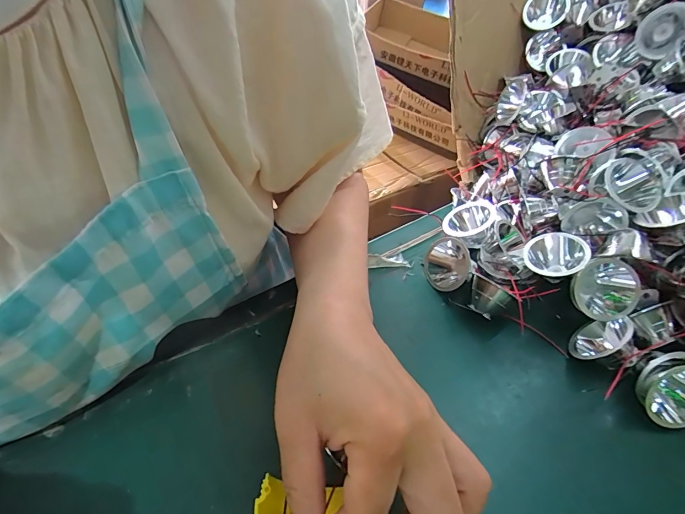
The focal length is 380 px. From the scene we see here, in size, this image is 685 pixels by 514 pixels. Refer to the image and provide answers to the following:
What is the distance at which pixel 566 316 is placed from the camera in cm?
29.2

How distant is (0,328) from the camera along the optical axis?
0.140 m

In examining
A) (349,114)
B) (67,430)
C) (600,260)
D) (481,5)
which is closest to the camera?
(349,114)

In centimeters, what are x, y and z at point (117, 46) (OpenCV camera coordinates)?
(-9.0, -8.4, 14.7)

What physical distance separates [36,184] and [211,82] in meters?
0.084

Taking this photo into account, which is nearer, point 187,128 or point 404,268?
point 187,128

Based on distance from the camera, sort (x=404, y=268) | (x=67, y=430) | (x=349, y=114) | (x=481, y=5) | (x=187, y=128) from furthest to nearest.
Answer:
1. (x=481, y=5)
2. (x=404, y=268)
3. (x=67, y=430)
4. (x=349, y=114)
5. (x=187, y=128)

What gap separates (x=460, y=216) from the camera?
0.335 m

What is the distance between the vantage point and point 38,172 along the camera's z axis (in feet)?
0.490

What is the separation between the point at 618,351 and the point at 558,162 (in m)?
0.149

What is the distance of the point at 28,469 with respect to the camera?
208mm

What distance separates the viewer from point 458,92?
0.390 m

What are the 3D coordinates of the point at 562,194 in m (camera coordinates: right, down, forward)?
(0.178, -0.051, 0.309)

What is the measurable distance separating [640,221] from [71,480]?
406mm

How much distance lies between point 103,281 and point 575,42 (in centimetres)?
49.6

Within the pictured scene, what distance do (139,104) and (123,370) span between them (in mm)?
146

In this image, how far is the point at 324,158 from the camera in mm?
230

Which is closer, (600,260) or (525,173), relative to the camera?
(600,260)

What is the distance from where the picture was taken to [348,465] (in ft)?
0.494

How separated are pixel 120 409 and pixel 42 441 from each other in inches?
1.66

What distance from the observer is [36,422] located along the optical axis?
0.194m

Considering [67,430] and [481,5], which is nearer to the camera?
[67,430]

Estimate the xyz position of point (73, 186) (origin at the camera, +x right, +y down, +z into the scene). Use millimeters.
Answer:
(-116, -30, 159)
